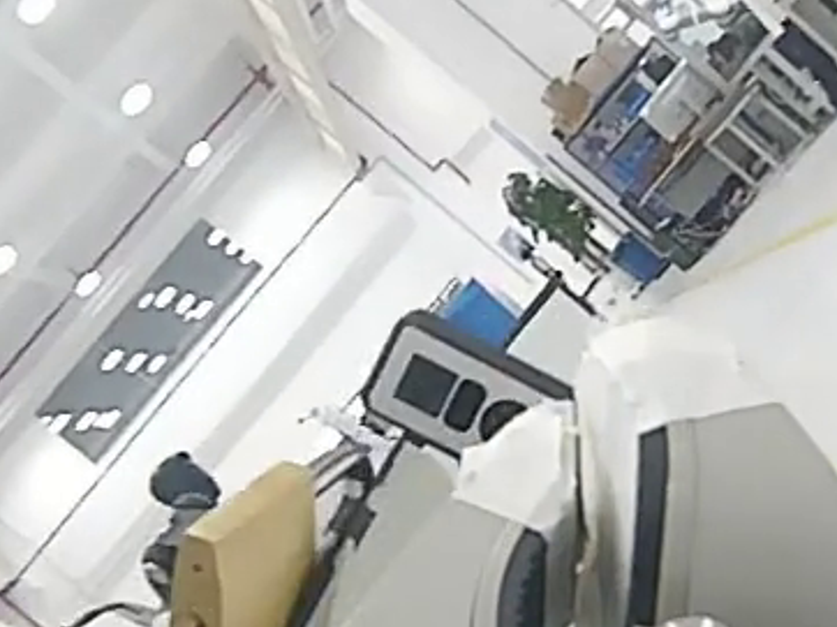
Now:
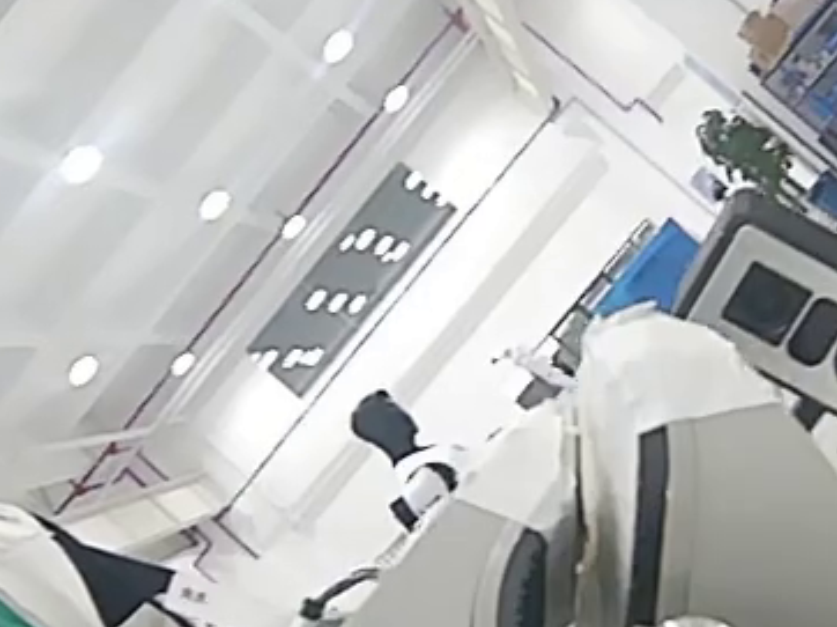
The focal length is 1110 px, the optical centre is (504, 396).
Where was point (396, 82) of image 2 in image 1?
[198, 137]
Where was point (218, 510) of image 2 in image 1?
[3, 583]
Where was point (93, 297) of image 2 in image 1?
out of view
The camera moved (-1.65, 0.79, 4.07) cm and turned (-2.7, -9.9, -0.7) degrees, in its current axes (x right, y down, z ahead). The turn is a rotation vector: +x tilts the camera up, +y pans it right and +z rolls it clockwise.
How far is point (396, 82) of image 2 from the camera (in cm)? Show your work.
Same point in image 1: (198, 137)
Lens distortion: small
Without the rotation = (198, 137) rotated by (2.7, 9.9, 0.7) degrees = (398, 88)
Disparity in y = 88 - 82 = 6 px, too small to triangulate
Estimated depth ≈ 684.6 cm
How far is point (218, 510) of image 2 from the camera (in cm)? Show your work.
Same point in image 1: (3, 583)
Lens distortion: too large to triangulate
Estimated depth ≈ 678.4 cm
